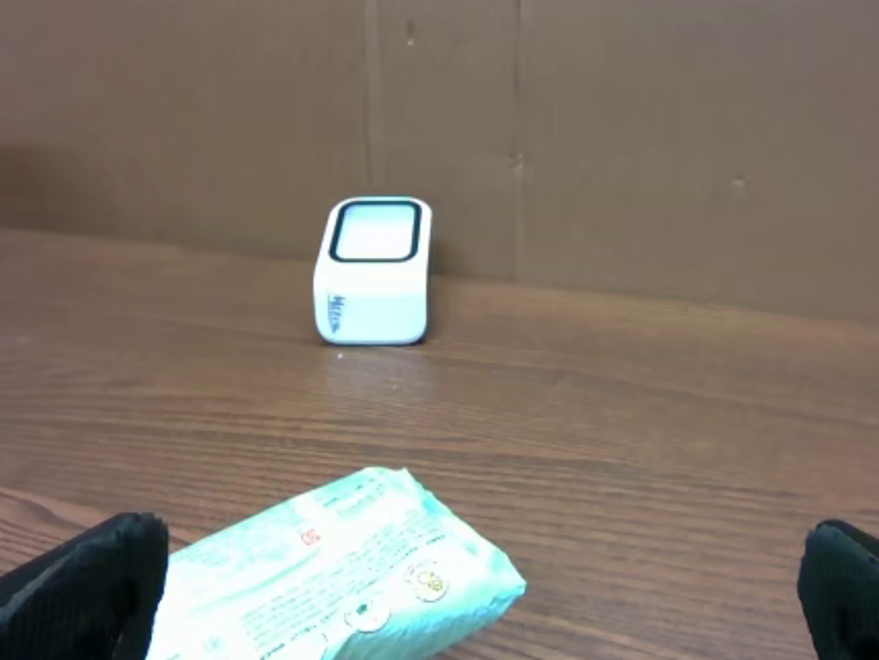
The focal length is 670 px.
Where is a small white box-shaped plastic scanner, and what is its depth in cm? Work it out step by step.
Position in the image: (371, 269)
Opposite edges: (316, 270), (427, 270)
Apparent size = 427 - 316 = 111 px
True size ≈ 8.7 cm
Distance from the camera = focal length × true size / apparent size = 670 × 8.7 / 111 = 52.5 cm
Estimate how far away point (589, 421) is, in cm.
44.3
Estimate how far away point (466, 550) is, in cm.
19.9
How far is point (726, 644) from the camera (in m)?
0.289
